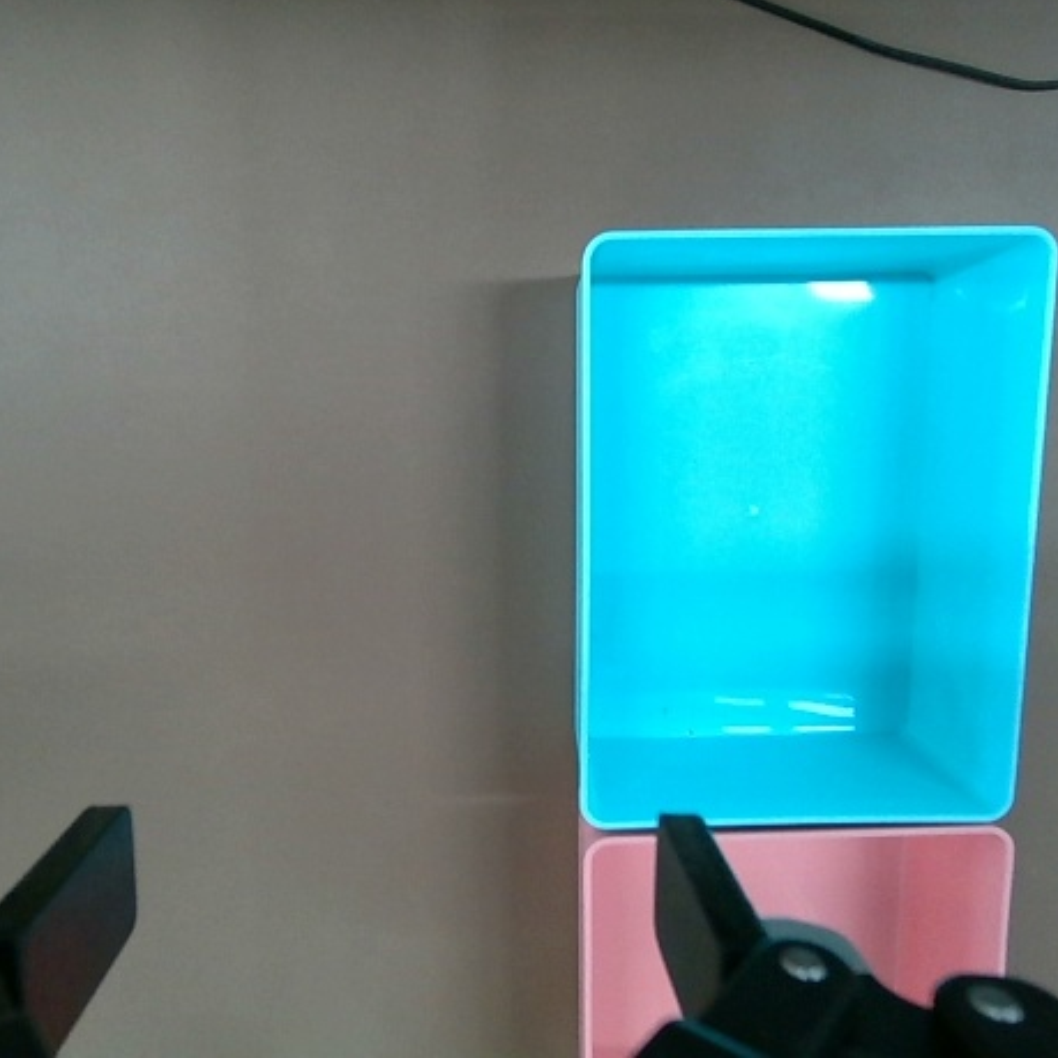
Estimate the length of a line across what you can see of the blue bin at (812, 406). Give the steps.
Physical span ≈ 31.4 cm
Opposite edges: (815, 822), (818, 230)
Span in the image = √((818 − 815)² + (822 − 230)²) = 592 px
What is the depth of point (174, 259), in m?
0.544
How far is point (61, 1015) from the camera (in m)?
0.122
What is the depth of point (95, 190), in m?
0.538
